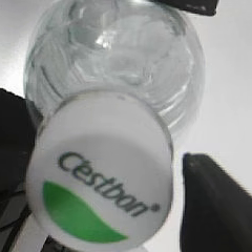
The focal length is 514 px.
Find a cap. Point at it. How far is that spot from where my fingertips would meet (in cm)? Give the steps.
Where the fingertips would meet: at (83, 198), depth ~ 12.1 cm
Cap: at (102, 186), depth ~ 10.1 cm
Ahead = object depth - fingertip depth = 10.1 - 12.1 = -2.0 cm
Right of the fingertips ~ 0.4 cm
Down from the fingertips ~ -0.6 cm
Straight-line distance = sqrt(ahead**2 + right**2 + down**2) = sqrt((-2.0)**2 + 0.4**2 + (-0.6)**2) = 2.1 cm
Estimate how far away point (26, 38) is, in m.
0.274
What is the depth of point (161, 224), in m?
0.106
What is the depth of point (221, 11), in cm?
26.1
